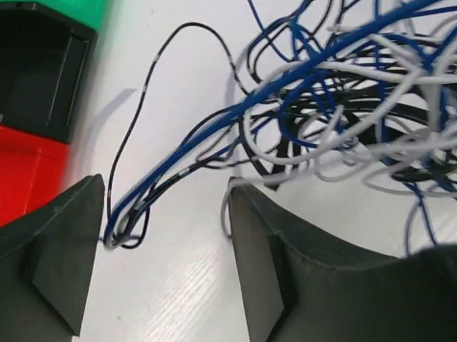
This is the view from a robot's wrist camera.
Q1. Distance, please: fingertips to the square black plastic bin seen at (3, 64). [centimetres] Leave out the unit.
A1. 36.3

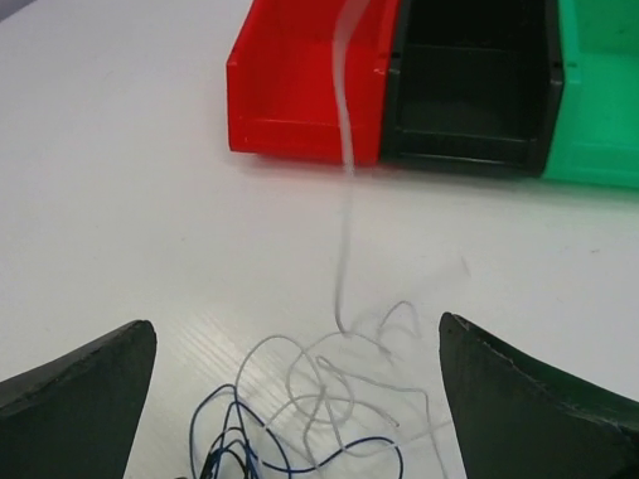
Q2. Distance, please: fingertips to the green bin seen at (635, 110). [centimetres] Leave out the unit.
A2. 41.0

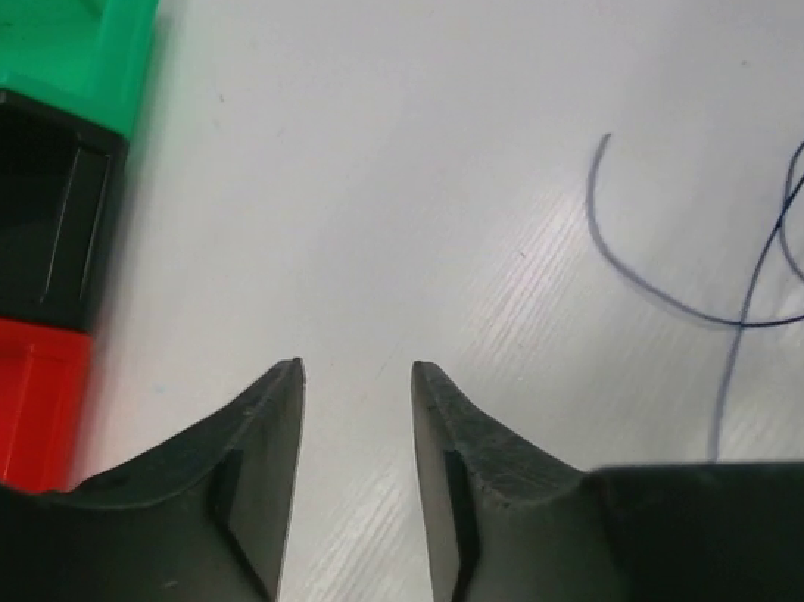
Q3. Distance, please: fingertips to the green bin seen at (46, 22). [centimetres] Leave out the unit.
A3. 40.9

